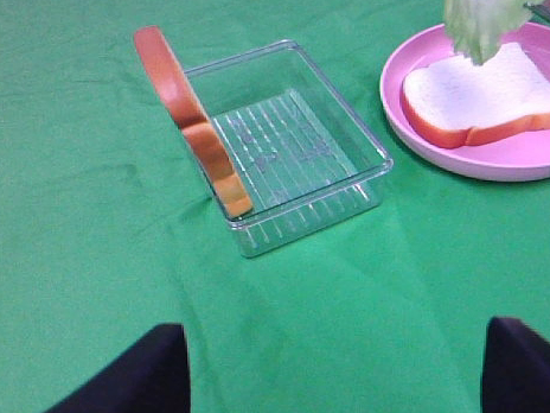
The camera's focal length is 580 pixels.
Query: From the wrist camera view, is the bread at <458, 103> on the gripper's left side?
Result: no
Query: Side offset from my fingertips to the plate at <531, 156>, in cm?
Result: right 17.3
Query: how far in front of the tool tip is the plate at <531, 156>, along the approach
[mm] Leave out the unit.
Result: 375
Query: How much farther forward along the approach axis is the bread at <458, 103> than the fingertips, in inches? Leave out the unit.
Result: 16.1
